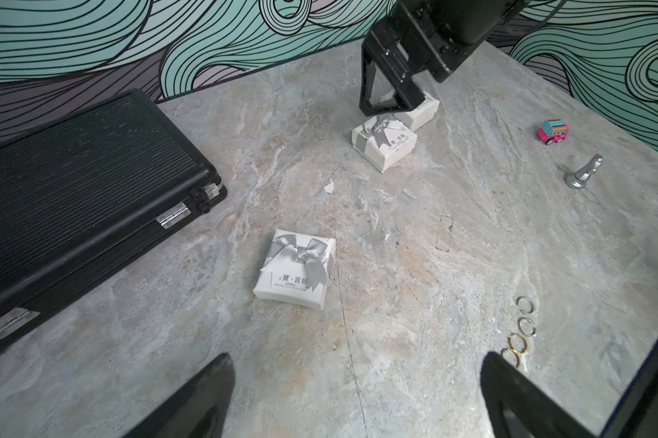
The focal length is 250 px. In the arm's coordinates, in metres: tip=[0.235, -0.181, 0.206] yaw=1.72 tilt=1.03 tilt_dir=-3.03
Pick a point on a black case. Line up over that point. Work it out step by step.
Black case: at (106, 173)
Going straight down, the gripper lands at: (346, 376)
Error right in the image ≈ -0.289 m
Error up in the image ≈ 0.193 m
Image right, in the arm's axes = (cos(yaw), sin(yaw)) = (cos(1.72), sin(1.72)) = (-0.149, 0.989)
Image up, in the arm's axes = (-sin(yaw), cos(yaw)) = (-0.989, -0.149)
Move = error right × image right + error up × image up = -0.289 × (-0.149, 0.989) + 0.193 × (-0.989, -0.149) = (-0.148, -0.315) m
New position = tip + move = (0.235, -0.181) + (-0.148, -0.315) = (0.087, -0.496) m
Length of the move = √((-0.148)² + (-0.315)²) = 0.348 m
Already lined up (within 0.02 m)? 0.348 ≥ 0.02, so no
